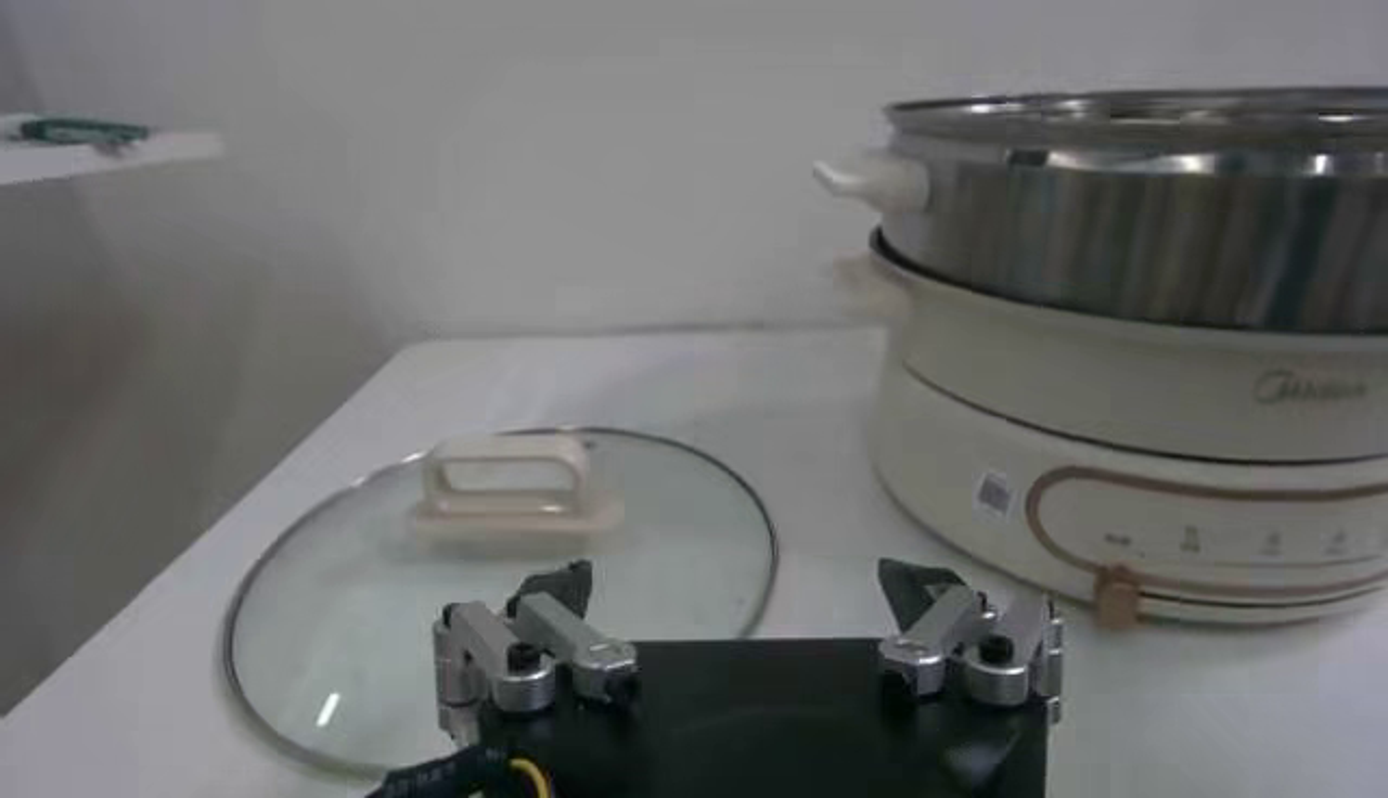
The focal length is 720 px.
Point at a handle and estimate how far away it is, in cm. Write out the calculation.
Position in the image: (875, 176)
Opposite edges: (818, 181), (929, 181)
Apparent span = 929 − 818 = 111 px
True span ≈ 5.3 cm
Distance = focal length × true span ÷ apparent span = 720 × 5.3 ÷ 111 = 34.4 cm
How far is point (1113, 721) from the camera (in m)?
0.286
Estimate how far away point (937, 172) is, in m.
0.321
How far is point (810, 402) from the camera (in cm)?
56.7
